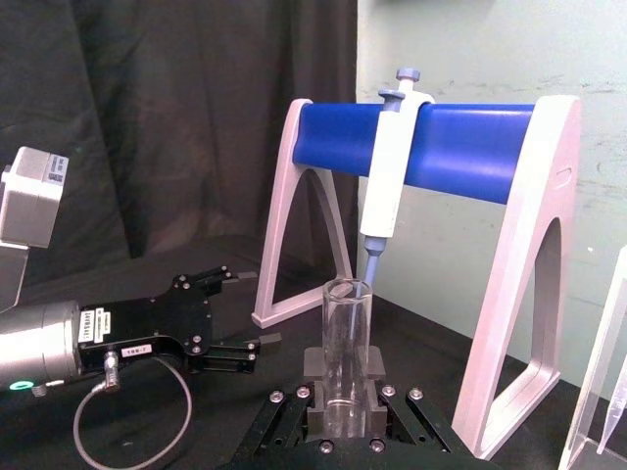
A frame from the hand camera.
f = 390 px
From where the picture was taken, the surface at (332, 107) is about 40.3 centimeters away.
The vector from the surface at (576, 76) to the surface at (372, 114) has a length of 40.8 centimeters.
The 3D distance between the surface at (508, 336) and the surface at (339, 197) comes to 63.4 centimeters.
From where the picture was taken, the surface at (372, 114) is about 35.5 centimeters away.
The surface at (506, 239) appears at a camera distance of 25.9 centimeters.
The z-distance from the camera to the surface at (576, 76) is 56.0 centimeters.
The camera depth at the surface at (288, 269) is 67.0 centimeters.
